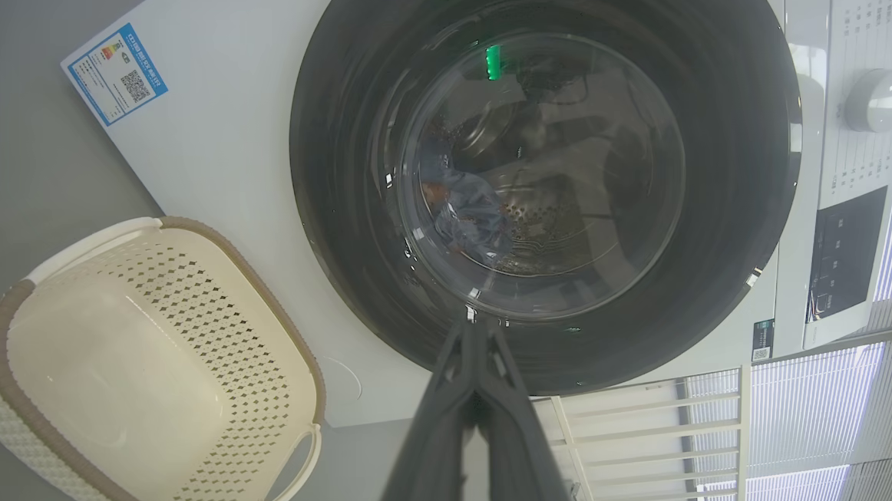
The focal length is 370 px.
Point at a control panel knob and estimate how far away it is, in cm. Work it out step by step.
Location: (877, 98)
Endpoints: (874, 132), (879, 68)
Size in the image = sqrt((879 - 874)^2 + (132 - 68)^2) = 64 px
Actual size ≈ 5.5 cm
Depth = focal length * actual size / size in the image = 370 * 5.5 / 64 = 31.8 cm
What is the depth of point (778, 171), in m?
0.32
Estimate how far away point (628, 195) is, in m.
0.40
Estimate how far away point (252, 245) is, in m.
0.46
